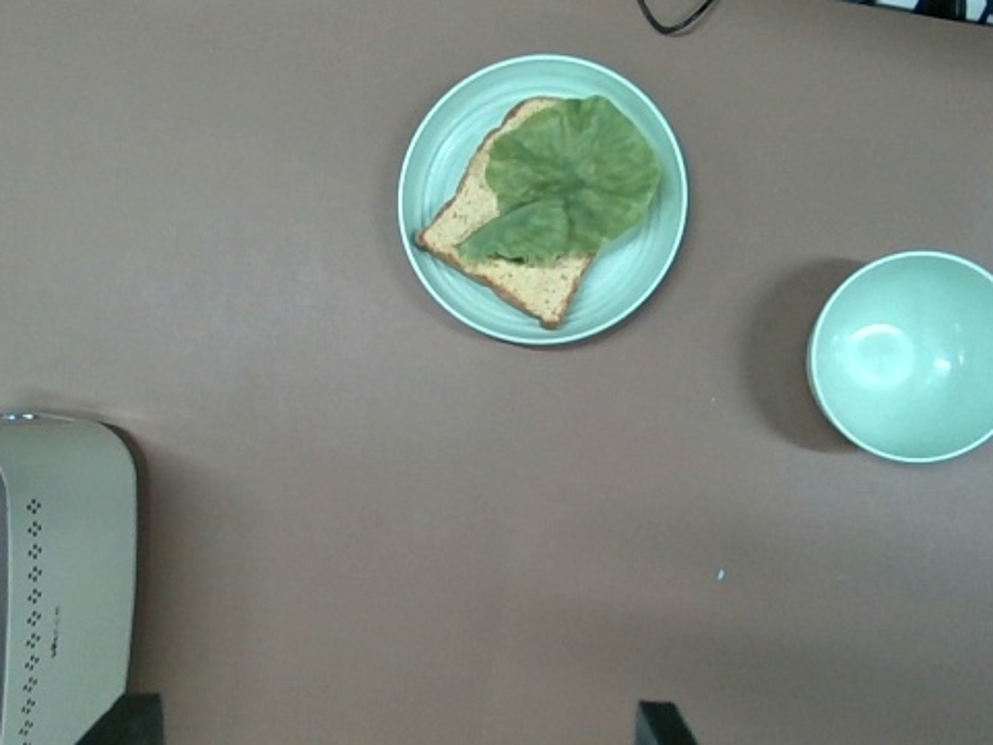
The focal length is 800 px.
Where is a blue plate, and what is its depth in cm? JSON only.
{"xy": [634, 263], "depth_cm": 55.6}
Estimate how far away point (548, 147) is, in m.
0.542
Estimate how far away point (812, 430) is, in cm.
56.2
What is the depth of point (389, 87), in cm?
57.6
